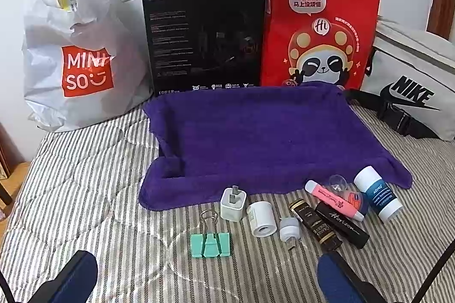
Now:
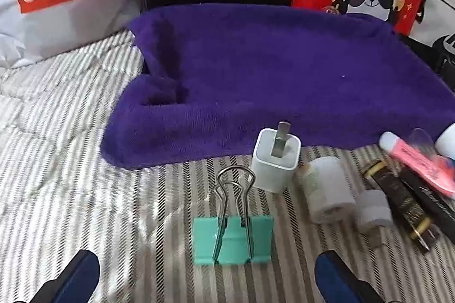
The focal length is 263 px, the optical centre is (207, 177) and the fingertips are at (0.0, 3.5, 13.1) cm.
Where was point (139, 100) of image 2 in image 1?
[159, 175]
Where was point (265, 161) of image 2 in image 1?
[225, 205]
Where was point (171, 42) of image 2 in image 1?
[173, 126]
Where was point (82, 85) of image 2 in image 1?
[117, 155]
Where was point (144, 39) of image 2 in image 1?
[156, 126]
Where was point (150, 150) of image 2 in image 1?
[167, 201]
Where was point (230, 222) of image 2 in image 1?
[208, 236]
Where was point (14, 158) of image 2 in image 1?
[77, 203]
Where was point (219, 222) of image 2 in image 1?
[203, 236]
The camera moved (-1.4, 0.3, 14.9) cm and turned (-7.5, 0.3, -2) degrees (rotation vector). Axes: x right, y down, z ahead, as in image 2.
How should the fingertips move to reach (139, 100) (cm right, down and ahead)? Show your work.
Same point in image 1: (159, 175)
Lens distortion: too large to triangulate
Estimated depth ≈ 15.7 cm
Right of the camera ≈ -4.3 cm
Down from the camera ≈ -4.9 cm
Offset = (right, down, depth) − fingertips = (-4.3, -4.9, 15.7) − (0.0, 3.5, 13.1) = (-4.3, -8.4, 2.6) cm
Would closing now pinch that exact spot? no
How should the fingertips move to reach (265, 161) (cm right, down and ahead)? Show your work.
Same point in image 1: (225, 205)
Lens distortion: small
With the camera's turn undone = (225, 205) rotated by (7.5, -0.3, 2) degrees = (223, 171)
Parallax in x = 223 − 265 = -42 px
Pixels from centre = 223 − 207 = 16 px
Depth = (focal length × move right − pixels from centre × move ahead) / parallax = (263 × (-1.4) − 16 × 14.9) / (-42) = (-368.2 − 238.4) / (-42) = -606.6 / (-42) = 14.4 cm
Right of the camera = (x − centre x) × depth / focal length = (265 − 207) × 14.4 / 263 = 3.2 cm
Down from the camera = (y − centre y) × depth / focal length = (161 − 177) × 14.4 / 263 = -0.9 cm
Offset = (right, down, depth) − fingertips = (3.2, -0.9, 14.4) − (0.0, 3.5, 13.1) = (3.2, -4.4, 1.3) cm
Would closing now pinch that exact spot? no
